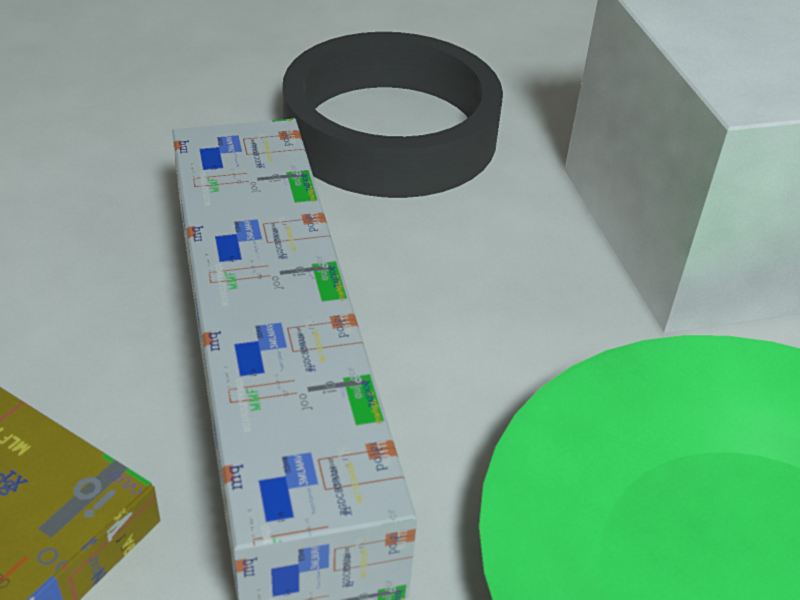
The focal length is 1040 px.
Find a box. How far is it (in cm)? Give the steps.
Position in the image: (288, 376)
Edges: (205, 376), (366, 352)
Apparent size = √((366 - 205)² + (376 - 352)²) = 163 px
Actual size ≈ 4.6 cm
Depth = focal length · actual size / apparent size = 1040 · 4.6 / 163 = 29.3 cm
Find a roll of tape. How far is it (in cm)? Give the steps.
Position in the image: (394, 155)
Edges: (283, 114), (500, 114)
Apparent size = 500 - 283 = 217 px
Actual size ≈ 8.9 cm
Depth = focal length · actual size / apparent size = 1040 · 8.9 / 217 = 42.7 cm
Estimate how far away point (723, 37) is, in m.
0.354
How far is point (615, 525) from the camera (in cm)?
30.5
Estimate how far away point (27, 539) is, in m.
0.275
